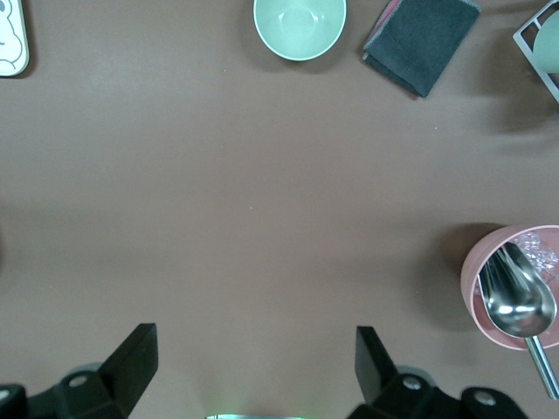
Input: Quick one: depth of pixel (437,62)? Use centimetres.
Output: around 47.4 centimetres
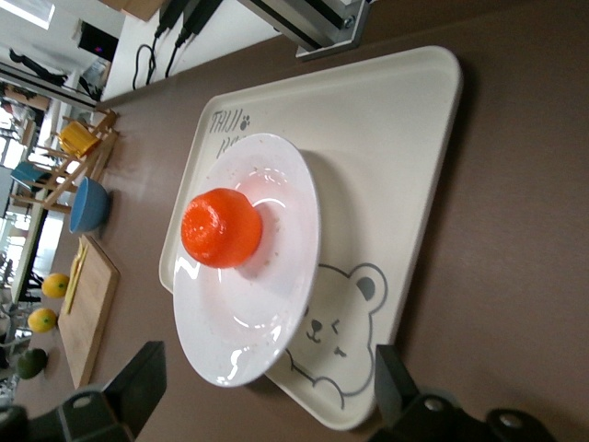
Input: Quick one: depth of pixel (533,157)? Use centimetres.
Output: around 18.5 centimetres
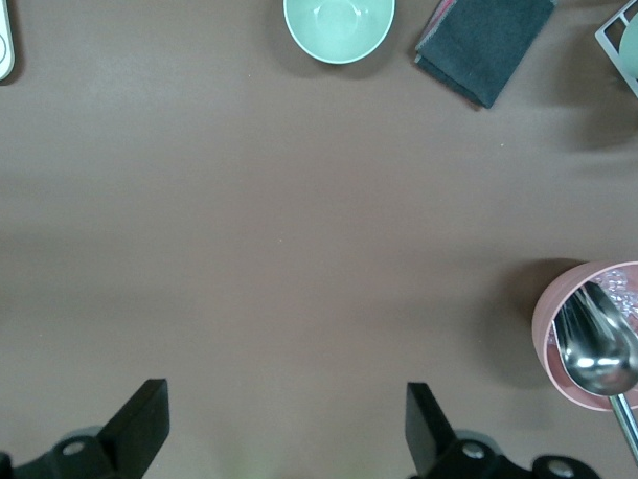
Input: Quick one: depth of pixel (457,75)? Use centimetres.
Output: around 47.8 centimetres
